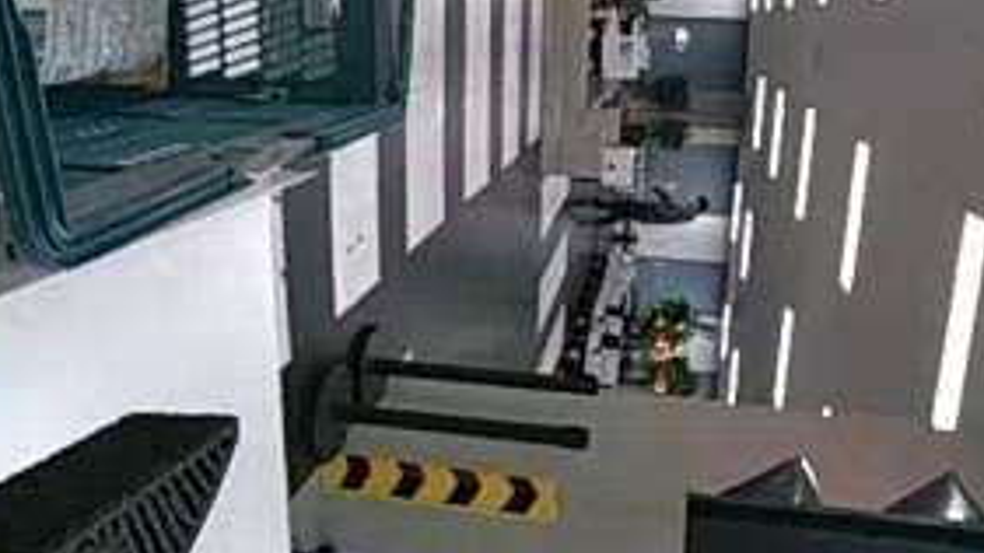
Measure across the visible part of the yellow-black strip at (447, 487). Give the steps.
Real size: about 79.0 cm
Opposite edges: (323, 471), (556, 502)
Size in the image = sqrt((556 - 323)^2 + (502 - 471)^2) = 235 px
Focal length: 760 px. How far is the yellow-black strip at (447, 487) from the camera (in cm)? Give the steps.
Distance = focal length * real size / size in the image = 760 * 79.0 / 235 = 255.5 cm
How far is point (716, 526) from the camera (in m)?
1.648
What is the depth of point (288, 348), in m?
2.267
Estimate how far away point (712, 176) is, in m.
12.127
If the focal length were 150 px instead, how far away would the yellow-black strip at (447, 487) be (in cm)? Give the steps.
Distance = focal length * real size / size in the image = 150 * 79.0 / 235 = 50.4 cm
